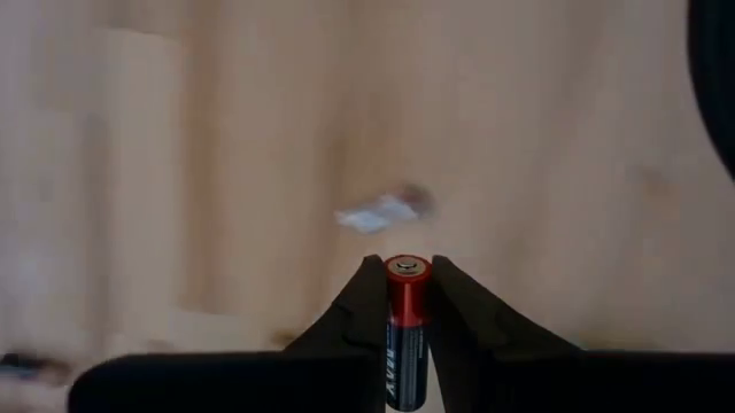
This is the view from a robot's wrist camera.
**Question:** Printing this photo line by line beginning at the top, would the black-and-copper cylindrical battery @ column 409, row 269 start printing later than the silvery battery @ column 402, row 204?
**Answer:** yes

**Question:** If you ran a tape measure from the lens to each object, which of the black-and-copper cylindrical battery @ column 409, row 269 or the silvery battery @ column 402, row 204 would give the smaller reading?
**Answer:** the black-and-copper cylindrical battery

